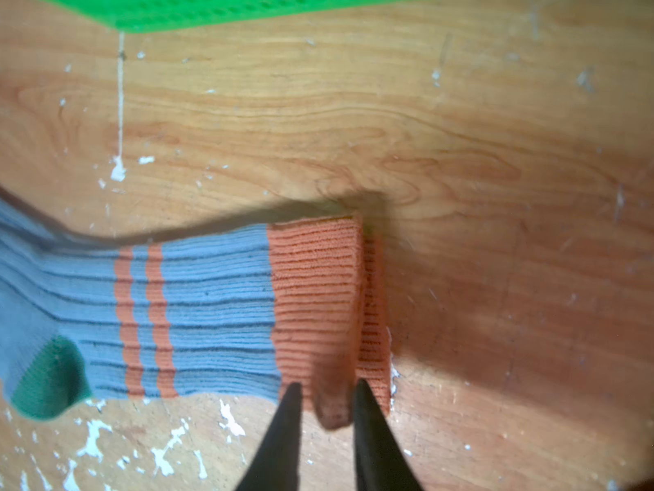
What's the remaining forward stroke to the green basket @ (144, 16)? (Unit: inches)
4 in forward.
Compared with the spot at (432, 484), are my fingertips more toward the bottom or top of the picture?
The fingertips are nearer the top of the picture than the spot at (432, 484).
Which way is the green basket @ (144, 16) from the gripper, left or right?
The green basket @ (144, 16)? left.
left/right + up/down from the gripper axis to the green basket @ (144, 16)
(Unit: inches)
It's 3 in left and 5 in up.
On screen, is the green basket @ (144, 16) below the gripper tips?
No.
